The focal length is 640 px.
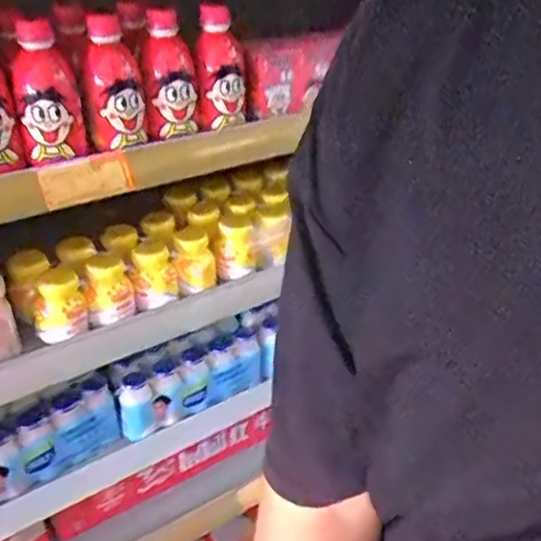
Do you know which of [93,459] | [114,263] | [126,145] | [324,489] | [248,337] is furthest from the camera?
[248,337]

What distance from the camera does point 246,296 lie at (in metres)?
0.860

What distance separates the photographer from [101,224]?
30.89 inches

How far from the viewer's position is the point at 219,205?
0.890m

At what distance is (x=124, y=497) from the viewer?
0.972m

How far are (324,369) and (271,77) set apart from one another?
0.501 m

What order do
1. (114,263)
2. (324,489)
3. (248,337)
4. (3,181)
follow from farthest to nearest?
(248,337) → (114,263) → (3,181) → (324,489)

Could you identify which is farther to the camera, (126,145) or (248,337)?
(248,337)

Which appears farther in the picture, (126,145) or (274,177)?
(274,177)

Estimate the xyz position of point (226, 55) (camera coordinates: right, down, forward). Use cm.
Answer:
(-5.0, -24.3, 73.0)

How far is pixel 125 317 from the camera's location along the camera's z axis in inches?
29.95

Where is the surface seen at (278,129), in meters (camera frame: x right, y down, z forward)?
(0.011, -0.175, 0.797)

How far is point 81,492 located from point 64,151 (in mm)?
443

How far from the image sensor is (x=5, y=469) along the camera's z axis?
747 millimetres

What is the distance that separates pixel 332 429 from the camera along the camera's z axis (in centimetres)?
36.0

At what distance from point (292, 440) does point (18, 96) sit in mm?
443

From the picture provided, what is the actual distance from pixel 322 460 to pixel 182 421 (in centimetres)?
54.5

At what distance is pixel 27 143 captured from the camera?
0.637 m

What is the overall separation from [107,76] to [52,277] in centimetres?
23.6

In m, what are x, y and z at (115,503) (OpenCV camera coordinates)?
(-0.234, 0.353, 0.963)

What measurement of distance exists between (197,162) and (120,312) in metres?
0.198

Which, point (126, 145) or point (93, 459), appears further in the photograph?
point (93, 459)

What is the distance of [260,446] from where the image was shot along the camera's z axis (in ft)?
3.629
